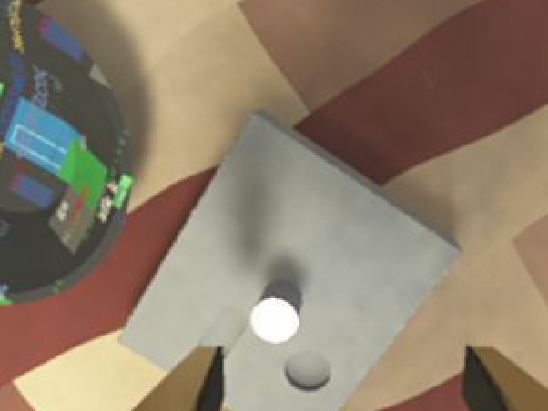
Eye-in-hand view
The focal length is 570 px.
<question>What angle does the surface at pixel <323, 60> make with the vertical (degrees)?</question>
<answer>90°.</answer>
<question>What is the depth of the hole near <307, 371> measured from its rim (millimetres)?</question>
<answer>5 mm.</answer>
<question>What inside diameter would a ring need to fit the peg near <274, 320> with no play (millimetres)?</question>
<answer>15 mm.</answer>
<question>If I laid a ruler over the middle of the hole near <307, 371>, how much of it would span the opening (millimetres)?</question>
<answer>18 mm.</answer>
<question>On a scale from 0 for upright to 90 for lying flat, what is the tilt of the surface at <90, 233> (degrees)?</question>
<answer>51°.</answer>
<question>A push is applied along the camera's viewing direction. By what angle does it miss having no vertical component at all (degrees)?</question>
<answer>75°.</answer>
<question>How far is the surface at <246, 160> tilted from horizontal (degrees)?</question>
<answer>0°.</answer>
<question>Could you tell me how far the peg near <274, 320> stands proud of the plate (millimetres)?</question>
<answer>20 mm.</answer>
